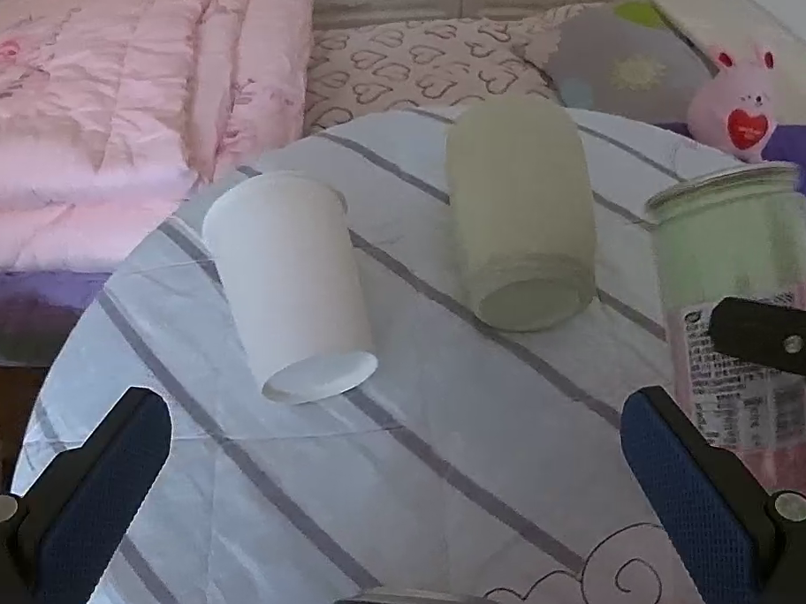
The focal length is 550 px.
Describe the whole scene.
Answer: A gripper reaches over a round surface covered in a pale striped cloth, with a white cup, a pale green container and a green and pink can on it. Behind it are puffy pink bedding, a heart-patterned fabric, a grey cushion and a pink rabbit figure.
Measure the striped tablecloth seen at (449, 494) to the folded pink quilt seen at (87, 114), straight line. Report lengths in cm. Use a full sentence.
Answer: The estimated distance from the folded pink quilt seen at (87, 114) to the striped tablecloth seen at (449, 494) is 76.0 centimeters.
With the gripper opened to 2.6 centimeters, will the white paper cup seen at (299, 290) fit between the fingers? (yes/no)
Answer: no
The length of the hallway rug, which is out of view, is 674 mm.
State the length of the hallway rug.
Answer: 674 mm
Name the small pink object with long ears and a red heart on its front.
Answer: It is a pink rabbit figure.
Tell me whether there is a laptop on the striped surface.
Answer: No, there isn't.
How far is the white paper cup seen at (299, 290) located from the frosted pale-green cup seen at (524, 220)? Report lengths in cm. Use a full sentence.
Answer: Measured point to point, the white paper cup seen at (299, 290) and the frosted pale-green cup seen at (524, 220) are 10.1 centimeters apart.
